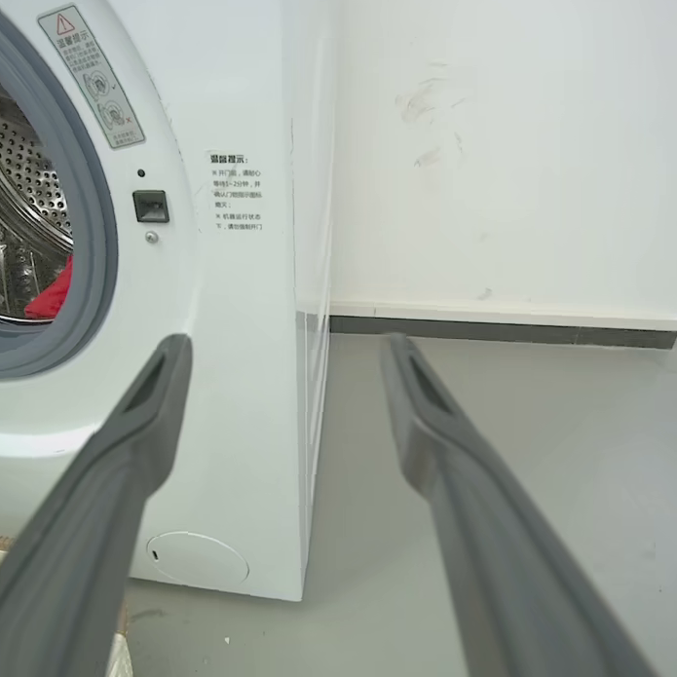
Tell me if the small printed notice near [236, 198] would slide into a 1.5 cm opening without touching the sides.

no

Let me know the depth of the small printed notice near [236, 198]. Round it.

30 cm

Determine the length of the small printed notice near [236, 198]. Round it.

5 cm

